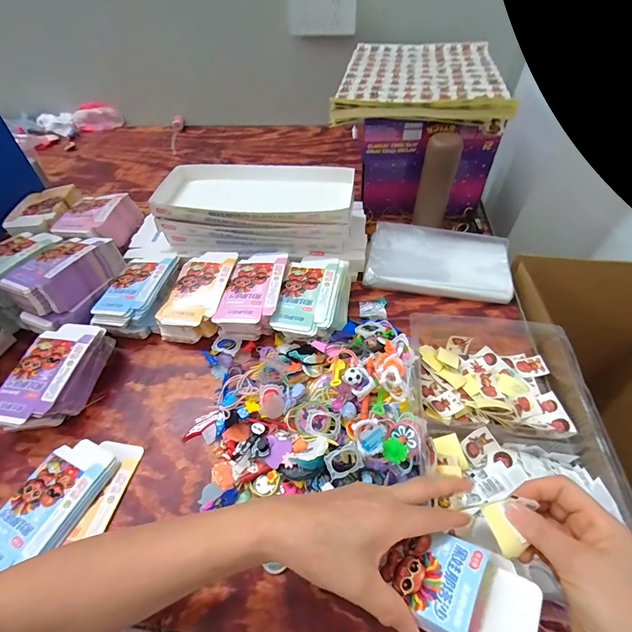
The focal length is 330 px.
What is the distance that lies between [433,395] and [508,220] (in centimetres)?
72.4

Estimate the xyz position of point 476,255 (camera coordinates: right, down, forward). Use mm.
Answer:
(294, -111, 607)

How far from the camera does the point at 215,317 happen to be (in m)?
0.50

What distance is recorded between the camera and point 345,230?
0.56 metres

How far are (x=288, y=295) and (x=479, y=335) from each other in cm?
31.2

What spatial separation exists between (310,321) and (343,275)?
0.10 metres

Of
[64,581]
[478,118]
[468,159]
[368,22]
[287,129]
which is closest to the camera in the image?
[64,581]

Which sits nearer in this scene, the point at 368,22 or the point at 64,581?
the point at 64,581

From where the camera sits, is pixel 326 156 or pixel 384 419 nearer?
pixel 384 419

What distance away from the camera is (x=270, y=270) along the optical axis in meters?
0.54

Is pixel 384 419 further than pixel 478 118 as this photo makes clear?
No

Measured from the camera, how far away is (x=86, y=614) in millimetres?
237

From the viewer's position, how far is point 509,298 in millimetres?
559

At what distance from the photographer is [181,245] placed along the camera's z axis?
0.62m

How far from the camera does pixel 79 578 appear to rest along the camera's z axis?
0.794ft

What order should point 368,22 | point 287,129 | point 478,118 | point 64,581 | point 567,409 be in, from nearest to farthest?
point 64,581 → point 567,409 → point 478,118 → point 368,22 → point 287,129

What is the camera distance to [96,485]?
39.6cm

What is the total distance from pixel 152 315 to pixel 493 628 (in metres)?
0.54

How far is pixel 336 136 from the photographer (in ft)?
3.46

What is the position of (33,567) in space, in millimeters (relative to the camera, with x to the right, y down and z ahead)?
(-210, 187, 247)

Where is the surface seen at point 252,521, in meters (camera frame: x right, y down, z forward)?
(-0.049, 0.159, 0.257)

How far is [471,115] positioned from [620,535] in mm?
579

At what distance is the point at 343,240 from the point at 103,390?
0.45m
